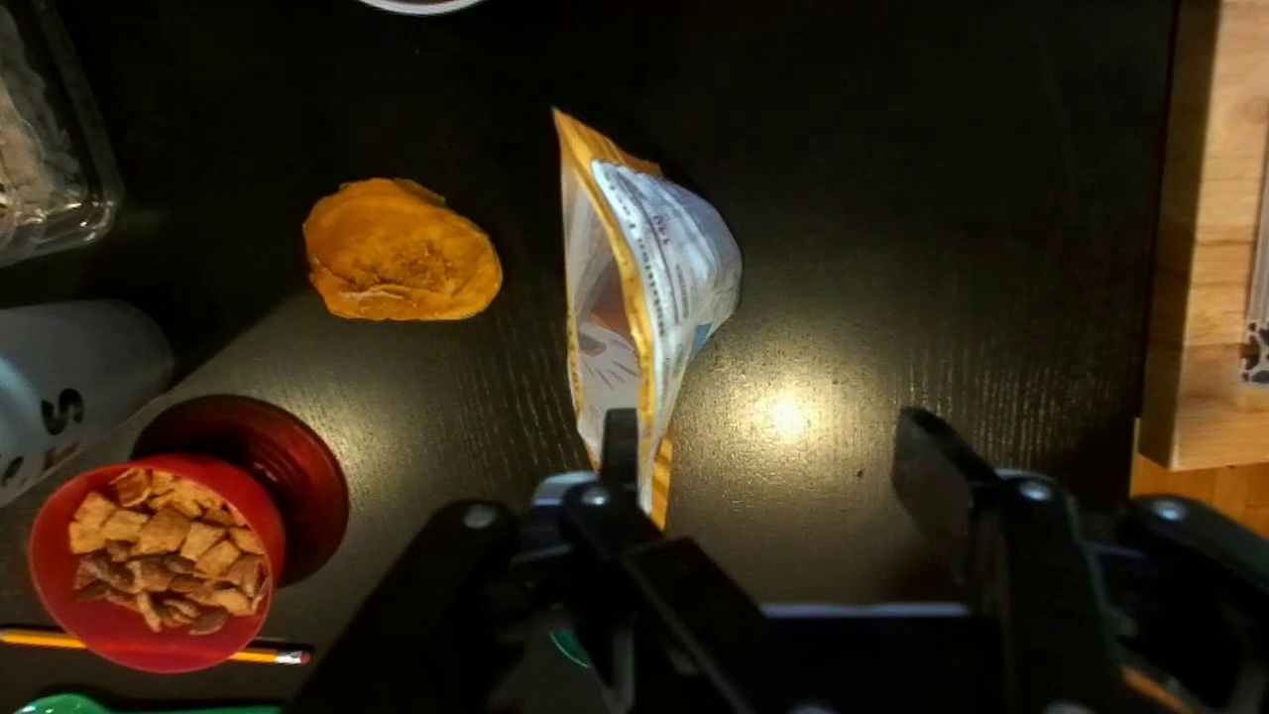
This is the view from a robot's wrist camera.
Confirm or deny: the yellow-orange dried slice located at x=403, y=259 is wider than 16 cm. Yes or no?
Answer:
no
